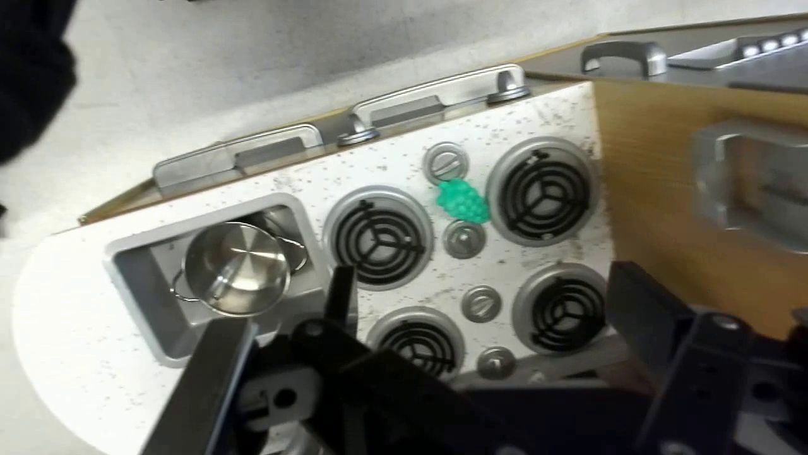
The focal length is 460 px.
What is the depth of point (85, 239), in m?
0.530
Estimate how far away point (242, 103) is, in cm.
101.7
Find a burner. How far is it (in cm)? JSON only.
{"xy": [546, 197], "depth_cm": 52.9}
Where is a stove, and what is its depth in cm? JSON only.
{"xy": [442, 278], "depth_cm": 57.7}
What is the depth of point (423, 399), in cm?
8.3
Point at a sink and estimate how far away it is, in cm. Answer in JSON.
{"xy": [144, 297], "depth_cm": 56.7}
